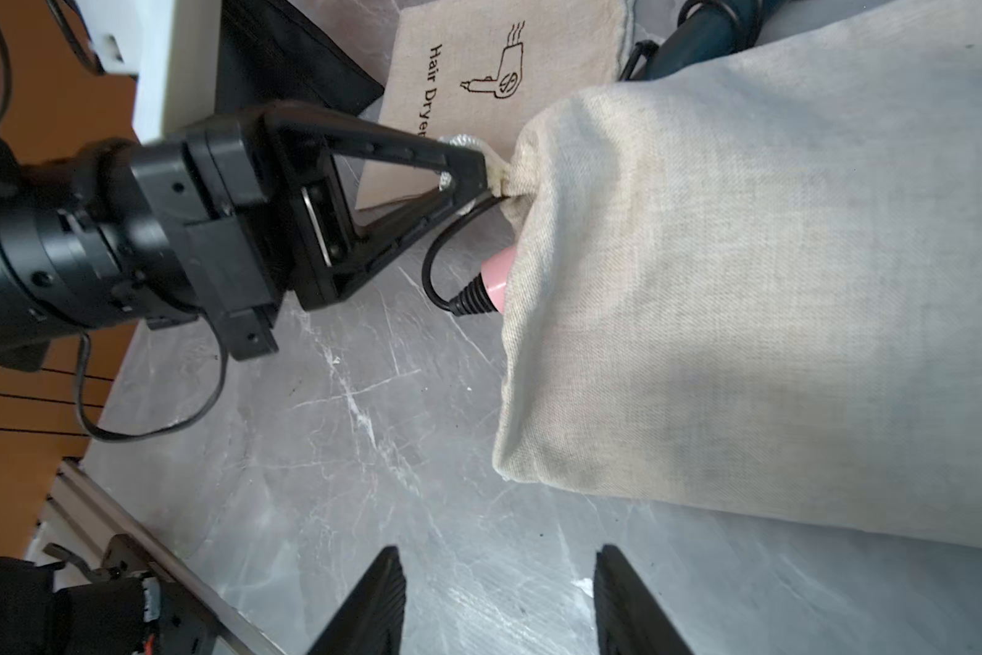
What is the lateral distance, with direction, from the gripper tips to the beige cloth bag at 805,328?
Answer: 10.9 cm to the right
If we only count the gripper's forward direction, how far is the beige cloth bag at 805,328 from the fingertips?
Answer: 7.1 cm
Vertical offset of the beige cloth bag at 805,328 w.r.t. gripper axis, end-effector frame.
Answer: 2.2 cm up
